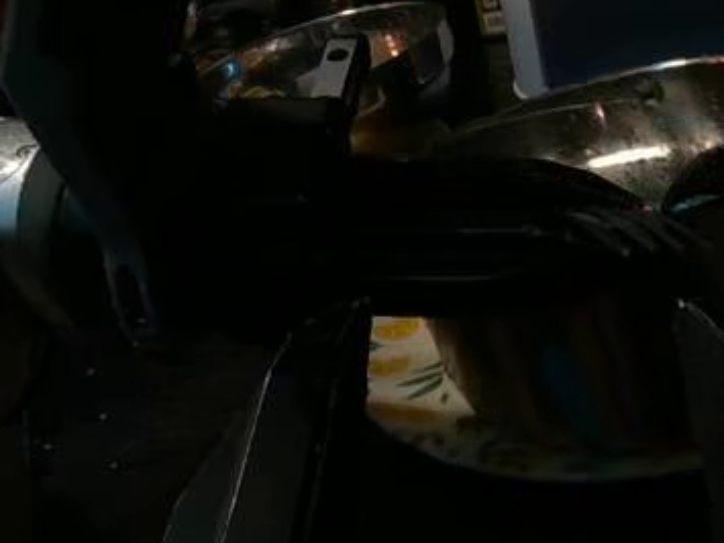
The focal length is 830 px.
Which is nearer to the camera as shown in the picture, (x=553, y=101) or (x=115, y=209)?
(x=115, y=209)

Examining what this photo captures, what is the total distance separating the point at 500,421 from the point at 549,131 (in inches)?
5.10

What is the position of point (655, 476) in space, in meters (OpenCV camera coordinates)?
(0.076, 0.053, 0.211)

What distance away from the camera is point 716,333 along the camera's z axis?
93 mm

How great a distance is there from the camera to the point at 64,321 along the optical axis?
21.0 cm

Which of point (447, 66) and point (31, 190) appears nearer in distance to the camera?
point (31, 190)

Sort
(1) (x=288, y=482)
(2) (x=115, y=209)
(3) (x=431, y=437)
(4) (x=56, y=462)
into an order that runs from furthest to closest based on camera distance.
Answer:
(4) (x=56, y=462) > (3) (x=431, y=437) > (2) (x=115, y=209) > (1) (x=288, y=482)

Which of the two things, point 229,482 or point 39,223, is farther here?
point 39,223

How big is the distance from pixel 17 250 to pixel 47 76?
0.216ft

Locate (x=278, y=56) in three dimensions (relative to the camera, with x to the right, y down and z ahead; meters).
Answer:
(-0.053, -0.140, 0.531)

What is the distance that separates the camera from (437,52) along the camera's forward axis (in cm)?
44.9

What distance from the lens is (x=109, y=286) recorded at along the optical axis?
0.632 feet

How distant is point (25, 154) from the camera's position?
0.20m

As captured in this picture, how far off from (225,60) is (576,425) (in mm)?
380

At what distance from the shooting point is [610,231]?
17.4 centimetres

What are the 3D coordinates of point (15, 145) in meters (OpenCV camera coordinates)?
(-0.082, -0.031, 0.205)

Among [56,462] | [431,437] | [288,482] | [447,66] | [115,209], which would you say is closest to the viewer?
[288,482]

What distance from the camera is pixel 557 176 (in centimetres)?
19.1

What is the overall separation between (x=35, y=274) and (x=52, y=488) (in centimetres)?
11.9

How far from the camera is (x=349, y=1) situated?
2.474 feet

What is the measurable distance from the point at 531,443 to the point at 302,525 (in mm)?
163

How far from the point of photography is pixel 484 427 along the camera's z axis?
23.8 centimetres

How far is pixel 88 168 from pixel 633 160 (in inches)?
8.39
